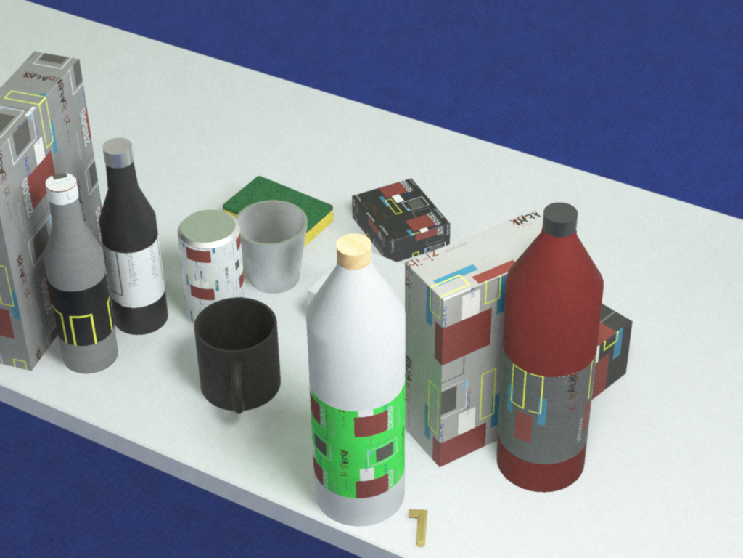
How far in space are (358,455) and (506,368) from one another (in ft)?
0.53

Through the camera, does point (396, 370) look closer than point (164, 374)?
Yes

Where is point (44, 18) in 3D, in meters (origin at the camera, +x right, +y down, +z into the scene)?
(-0.466, -0.371, 2.250)

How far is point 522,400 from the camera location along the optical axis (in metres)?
1.48

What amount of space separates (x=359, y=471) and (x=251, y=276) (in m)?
0.38

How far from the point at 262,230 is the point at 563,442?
0.47 metres

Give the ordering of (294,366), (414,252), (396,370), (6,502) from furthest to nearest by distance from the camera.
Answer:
(6,502) → (414,252) → (294,366) → (396,370)

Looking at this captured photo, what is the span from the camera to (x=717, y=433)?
1.60 metres

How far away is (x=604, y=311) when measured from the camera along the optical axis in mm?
1636

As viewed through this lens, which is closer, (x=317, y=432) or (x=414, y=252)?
(x=317, y=432)

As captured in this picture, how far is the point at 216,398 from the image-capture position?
163.4 cm

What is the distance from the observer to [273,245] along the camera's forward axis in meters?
1.72

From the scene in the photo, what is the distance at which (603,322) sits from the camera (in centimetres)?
162.3

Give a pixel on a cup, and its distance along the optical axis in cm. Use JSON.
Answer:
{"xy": [266, 256], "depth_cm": 173.4}

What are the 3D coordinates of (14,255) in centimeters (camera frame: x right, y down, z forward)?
(-36.1, -2.4, 159.7)

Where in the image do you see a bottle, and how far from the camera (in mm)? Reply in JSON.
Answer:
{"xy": [78, 283], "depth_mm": 1604}

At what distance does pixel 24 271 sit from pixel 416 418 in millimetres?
431

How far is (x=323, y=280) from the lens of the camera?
1.72m

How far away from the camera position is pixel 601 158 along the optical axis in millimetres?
3215
